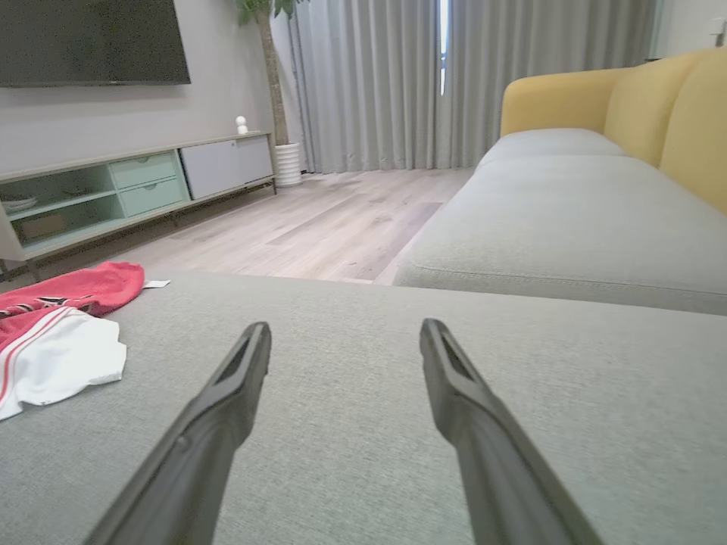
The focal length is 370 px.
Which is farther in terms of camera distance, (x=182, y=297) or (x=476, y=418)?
(x=182, y=297)

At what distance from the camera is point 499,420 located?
0.233 feet

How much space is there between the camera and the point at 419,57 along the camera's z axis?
3.397 meters

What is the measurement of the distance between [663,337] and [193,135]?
120.44 inches

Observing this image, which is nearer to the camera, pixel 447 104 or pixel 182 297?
pixel 182 297

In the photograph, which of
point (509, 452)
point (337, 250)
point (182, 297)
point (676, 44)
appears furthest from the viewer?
point (676, 44)

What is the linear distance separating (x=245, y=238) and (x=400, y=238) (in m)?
0.860

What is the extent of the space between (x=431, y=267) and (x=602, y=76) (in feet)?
7.893

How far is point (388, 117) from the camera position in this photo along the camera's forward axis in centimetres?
366.7

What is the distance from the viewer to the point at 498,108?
10.869ft

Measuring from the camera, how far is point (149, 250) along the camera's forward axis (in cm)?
197.8

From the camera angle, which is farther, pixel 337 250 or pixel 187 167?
pixel 187 167

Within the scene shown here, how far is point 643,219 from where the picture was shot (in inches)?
25.47

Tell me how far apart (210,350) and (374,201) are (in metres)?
2.321

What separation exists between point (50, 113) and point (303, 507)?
2.534m

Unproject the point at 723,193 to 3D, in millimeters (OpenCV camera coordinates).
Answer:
(758, -166, 816)

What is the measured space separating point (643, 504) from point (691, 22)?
279.5cm

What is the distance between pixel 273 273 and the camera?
1.542m

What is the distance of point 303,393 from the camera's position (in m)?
0.268

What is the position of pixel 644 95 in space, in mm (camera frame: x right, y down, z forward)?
(1105, -696, 1556)

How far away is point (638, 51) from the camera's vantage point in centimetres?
286.1

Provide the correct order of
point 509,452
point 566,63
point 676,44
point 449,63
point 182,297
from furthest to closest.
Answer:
point 449,63, point 566,63, point 676,44, point 182,297, point 509,452

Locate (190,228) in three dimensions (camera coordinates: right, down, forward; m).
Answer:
(-1.123, -0.287, 2.378)
